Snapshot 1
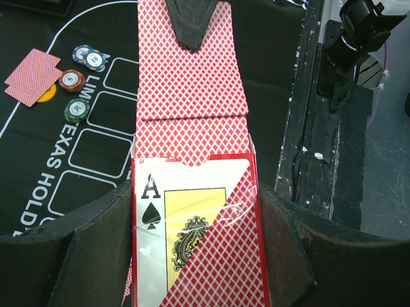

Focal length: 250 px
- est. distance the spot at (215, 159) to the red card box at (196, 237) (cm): 4.0
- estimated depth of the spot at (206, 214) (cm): 12.3
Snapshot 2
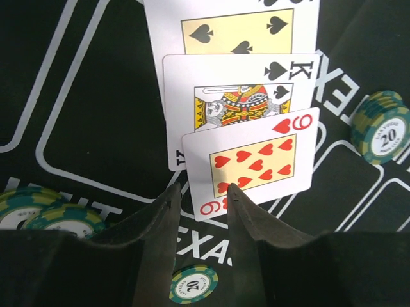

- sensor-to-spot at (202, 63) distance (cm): 12.4
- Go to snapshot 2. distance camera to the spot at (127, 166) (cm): 13.7
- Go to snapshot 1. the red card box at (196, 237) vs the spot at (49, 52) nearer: red card box at (196, 237)
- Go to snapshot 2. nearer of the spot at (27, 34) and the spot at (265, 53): spot at (27, 34)
